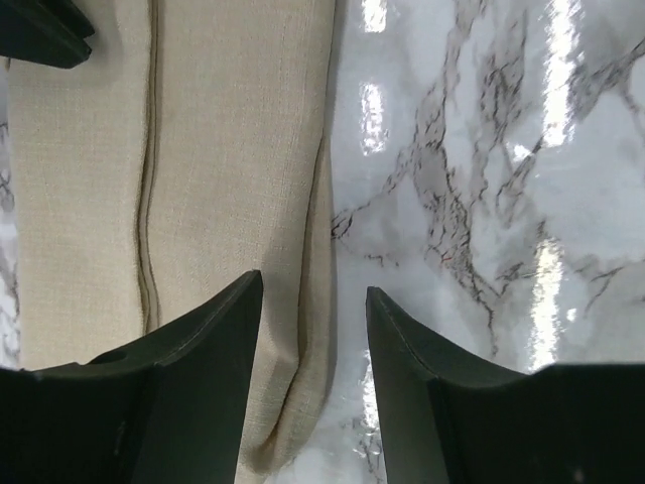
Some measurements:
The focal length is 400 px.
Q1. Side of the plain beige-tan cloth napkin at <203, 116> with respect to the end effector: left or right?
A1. The plain beige-tan cloth napkin at <203, 116> lies to the gripper's left.

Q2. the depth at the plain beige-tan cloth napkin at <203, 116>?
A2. By my estimate, the plain beige-tan cloth napkin at <203, 116> is 0.169 meters from the camera.

